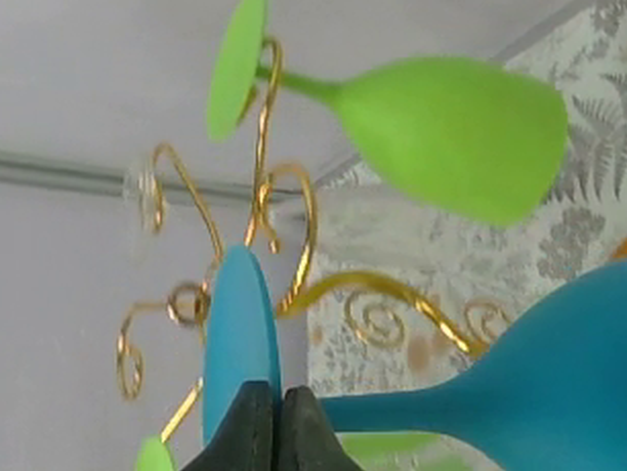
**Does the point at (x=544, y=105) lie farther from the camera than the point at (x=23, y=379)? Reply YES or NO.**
NO

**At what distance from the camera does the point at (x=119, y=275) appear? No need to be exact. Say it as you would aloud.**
one thousand four millimetres

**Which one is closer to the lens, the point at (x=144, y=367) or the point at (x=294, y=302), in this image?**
the point at (x=294, y=302)

